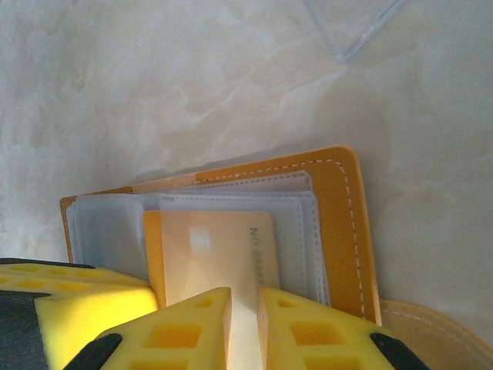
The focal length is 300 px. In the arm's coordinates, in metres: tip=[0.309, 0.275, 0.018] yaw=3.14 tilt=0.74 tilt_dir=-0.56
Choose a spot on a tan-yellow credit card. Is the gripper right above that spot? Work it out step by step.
Tan-yellow credit card: at (212, 248)
Where the gripper would land: (251, 300)
Gap right in the image ≈ -0.014 m
Gap up in the image ≈ 0.015 m
Image right, in the arm's axes = (cos(yaw), sin(yaw)) = (cos(3.14), sin(3.14)) = (-1.000, 0.002)
Image up, in the arm's axes = (-sin(yaw), cos(yaw)) = (-0.002, -1.000)
Move = gap right × image right + gap up × image up = -0.014 × (-1.000, 0.002) + 0.015 × (-0.002, -1.000) = (0.014, -0.015) m
Goal = tip + move = (0.309, 0.275) + (0.014, -0.015) = (0.323, 0.260) m
Distance to move = √(0.014² + (-0.015)²) = 0.021 m
Lined up (within 0.02 m)? 0.021 ≥ 0.02, so no
